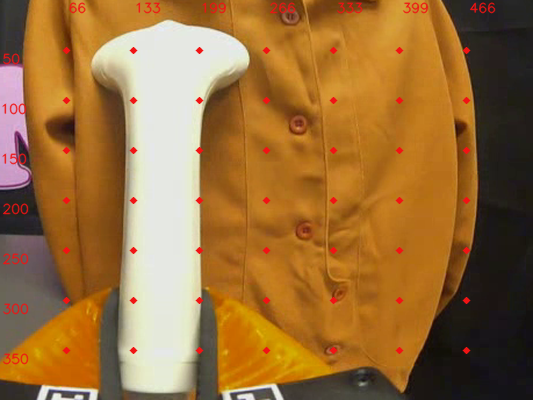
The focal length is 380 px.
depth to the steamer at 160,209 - 5.4 inches
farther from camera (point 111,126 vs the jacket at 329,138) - the jacket at 329,138
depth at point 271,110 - 11.9 inches
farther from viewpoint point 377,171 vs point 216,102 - point 377,171
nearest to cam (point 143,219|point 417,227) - point 143,219
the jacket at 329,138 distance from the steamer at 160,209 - 8.6 inches
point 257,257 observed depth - 12.6 inches
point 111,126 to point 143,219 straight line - 6.5 inches
